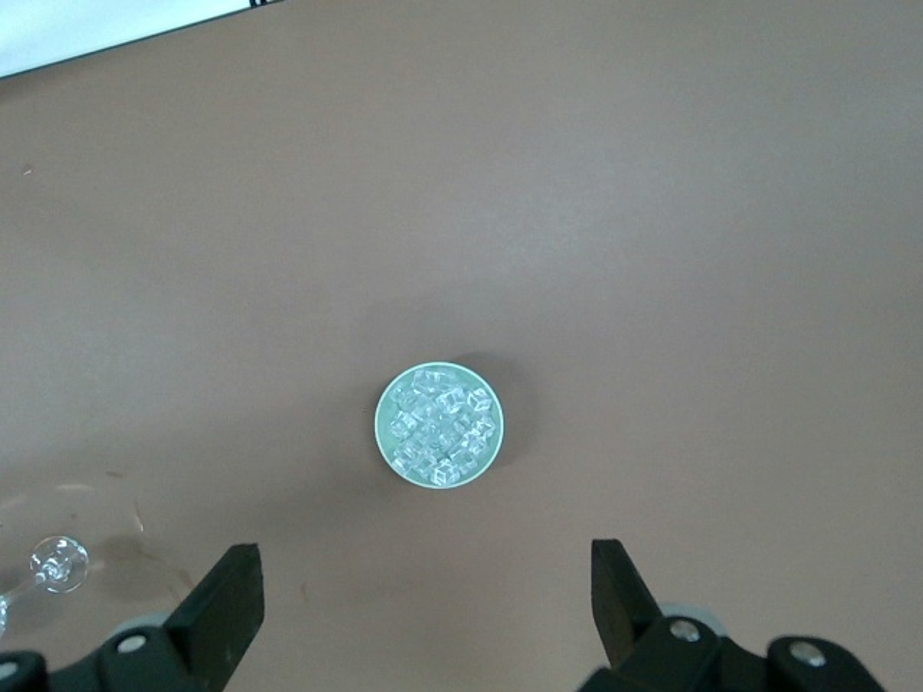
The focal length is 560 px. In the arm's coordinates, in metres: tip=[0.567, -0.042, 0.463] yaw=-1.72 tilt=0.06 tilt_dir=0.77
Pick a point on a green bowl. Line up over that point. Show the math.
Green bowl: pixel (472, 381)
Where the gripper would land: (469, 372)
Gap right in the picture: about 0.002 m
Gap up in the picture: about -0.010 m
Picture right, in the arm's axes = (cos(yaw), sin(yaw)) = (cos(-1.72), sin(-1.72)) = (-0.149, -0.989)
Picture up, in the arm's axes = (-sin(yaw), cos(yaw)) = (0.989, -0.149)
Move = gap right * picture right + gap up * picture up = 0.002 * (-0.149, -0.989) + (-0.010) * (0.989, -0.149) = (-0.010, 0.000) m
New position = tip + move = (0.567, -0.042) + (-0.010, 0.000) = (0.557, -0.042) m
Distance to move = sqrt((-0.010)^2 + 0.000^2) = 0.010 m
Lined up before the move (within 0.02 m)? 0.010 < 0.02, so yes
